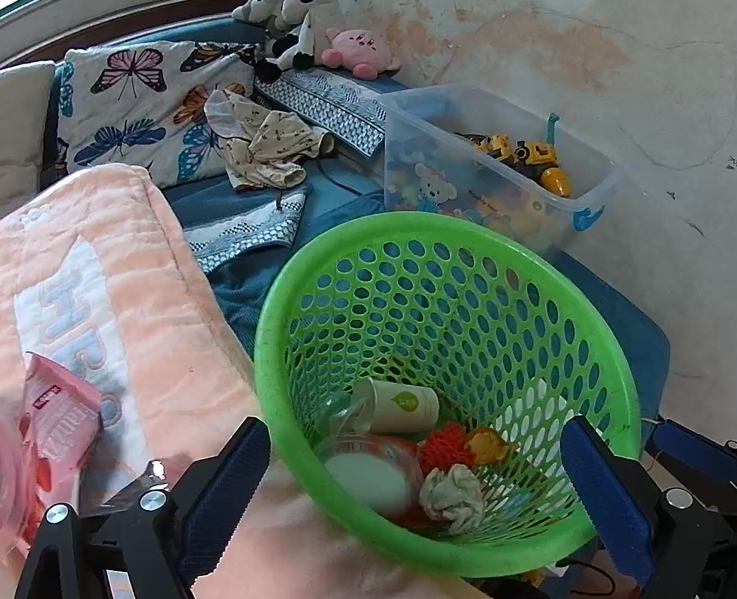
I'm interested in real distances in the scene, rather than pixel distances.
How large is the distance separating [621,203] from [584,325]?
0.571m

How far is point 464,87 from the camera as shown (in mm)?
800

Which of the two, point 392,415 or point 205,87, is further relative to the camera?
point 205,87

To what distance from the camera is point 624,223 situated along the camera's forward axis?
68.2cm

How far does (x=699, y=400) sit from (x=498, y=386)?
29.63 inches

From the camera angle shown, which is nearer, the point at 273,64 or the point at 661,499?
the point at 661,499

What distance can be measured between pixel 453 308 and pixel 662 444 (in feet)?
0.779

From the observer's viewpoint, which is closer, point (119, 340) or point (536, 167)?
point (119, 340)

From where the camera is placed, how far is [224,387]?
20.6 centimetres

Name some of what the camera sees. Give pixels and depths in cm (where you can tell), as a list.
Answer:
- paper cup (405, 405): 39.3 cm
- pink wrapper (60, 418)
- green basket (288, 327): 22.4 cm

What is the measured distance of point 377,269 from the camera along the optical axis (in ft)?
1.049

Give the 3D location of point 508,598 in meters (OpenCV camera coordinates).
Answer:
(0.147, 0.337, 0.315)

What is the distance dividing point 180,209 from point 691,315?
116.4cm

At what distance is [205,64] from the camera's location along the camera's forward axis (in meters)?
0.854

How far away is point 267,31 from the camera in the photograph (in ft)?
3.253

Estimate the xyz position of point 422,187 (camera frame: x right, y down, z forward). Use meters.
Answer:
(0.101, -0.218, 0.717)

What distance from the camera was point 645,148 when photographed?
0.572 meters

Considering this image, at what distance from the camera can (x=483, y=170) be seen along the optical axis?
0.583 meters
